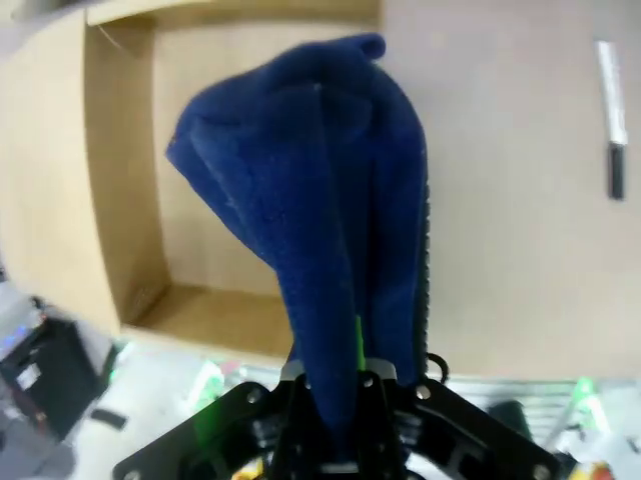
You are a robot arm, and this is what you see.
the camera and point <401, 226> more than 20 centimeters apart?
no

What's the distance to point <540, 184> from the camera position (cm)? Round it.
roughly 25 centimeters

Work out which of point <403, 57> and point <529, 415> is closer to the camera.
point <403, 57>

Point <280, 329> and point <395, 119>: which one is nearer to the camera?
point <395, 119>

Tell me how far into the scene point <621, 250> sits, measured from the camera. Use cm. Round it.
roughly 26 centimeters

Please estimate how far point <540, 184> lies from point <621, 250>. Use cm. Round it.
roughly 12 centimeters

